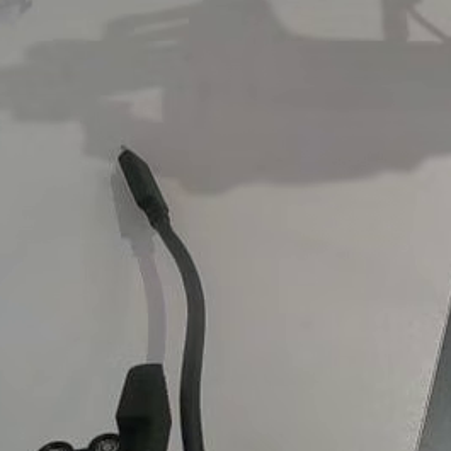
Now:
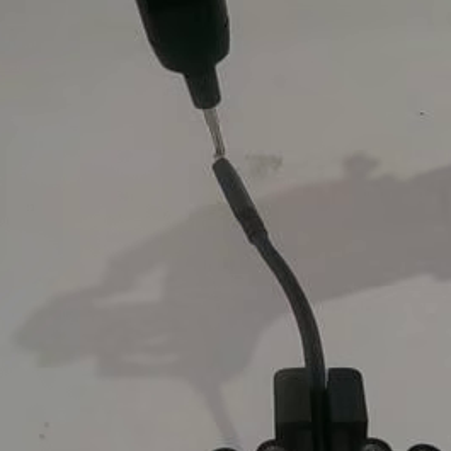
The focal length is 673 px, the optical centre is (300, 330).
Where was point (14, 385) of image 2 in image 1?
out of view
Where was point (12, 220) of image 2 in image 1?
out of view
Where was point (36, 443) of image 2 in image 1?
out of view
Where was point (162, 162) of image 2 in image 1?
out of view
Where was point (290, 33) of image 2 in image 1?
out of view
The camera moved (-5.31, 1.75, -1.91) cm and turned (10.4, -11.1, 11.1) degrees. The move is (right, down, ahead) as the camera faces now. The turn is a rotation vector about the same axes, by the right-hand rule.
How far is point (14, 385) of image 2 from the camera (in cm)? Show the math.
Same point in image 1: out of view, so can't triangulate
Estimated depth ≈ 26.3 cm
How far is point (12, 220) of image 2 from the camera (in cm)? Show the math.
Same point in image 1: out of view, so can't triangulate
Estimated depth ≈ 31.5 cm
